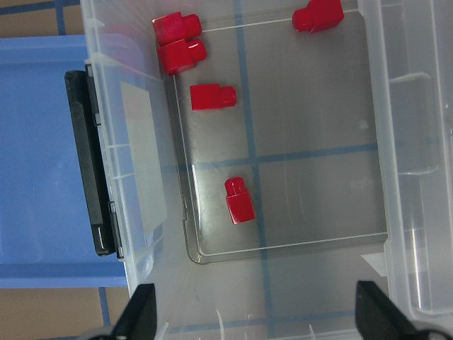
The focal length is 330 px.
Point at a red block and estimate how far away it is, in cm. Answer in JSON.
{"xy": [208, 95], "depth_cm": 40.9}
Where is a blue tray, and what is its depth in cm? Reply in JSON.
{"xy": [46, 240], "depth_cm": 47.0}
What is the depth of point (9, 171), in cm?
46.1
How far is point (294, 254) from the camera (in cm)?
46.3
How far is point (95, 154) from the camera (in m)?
0.312
